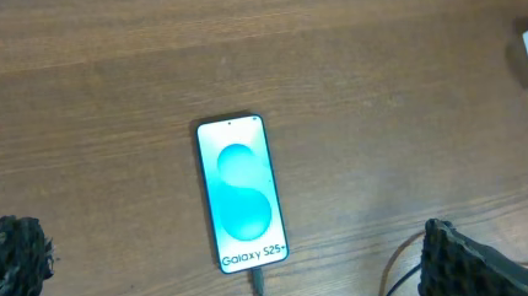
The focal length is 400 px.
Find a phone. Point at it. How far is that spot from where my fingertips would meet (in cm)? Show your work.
Where the fingertips would meet: pixel (237, 244), depth ≈ 9.5 cm
Phone: pixel (247, 220), depth ≈ 42.0 cm
Ahead = object depth - fingertip depth = 42.0 - 9.5 = 32.5 cm
Right of the fingertips ≈ 0.7 cm
Down from the fingertips ≈ 9.0 cm
Straight-line distance = sqrt(ahead^2 + right^2 + down^2) = sqrt(32.5^2 + 0.7^2 + 9.0^2) = 33.7 cm
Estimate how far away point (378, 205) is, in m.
0.465
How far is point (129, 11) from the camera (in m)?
0.444
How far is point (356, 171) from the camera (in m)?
0.467
